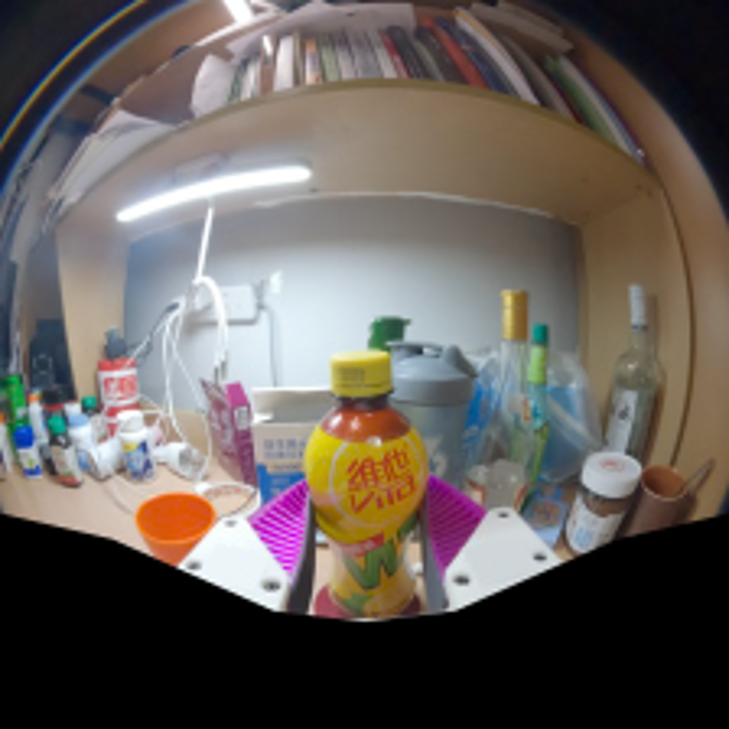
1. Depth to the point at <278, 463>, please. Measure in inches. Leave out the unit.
12.4
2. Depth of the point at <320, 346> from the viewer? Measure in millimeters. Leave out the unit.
578
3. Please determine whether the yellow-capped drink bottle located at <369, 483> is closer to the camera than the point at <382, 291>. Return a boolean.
true
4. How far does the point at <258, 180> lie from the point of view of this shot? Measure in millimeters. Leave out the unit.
270
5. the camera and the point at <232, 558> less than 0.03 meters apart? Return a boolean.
false
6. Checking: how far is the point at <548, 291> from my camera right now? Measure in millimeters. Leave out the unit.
545
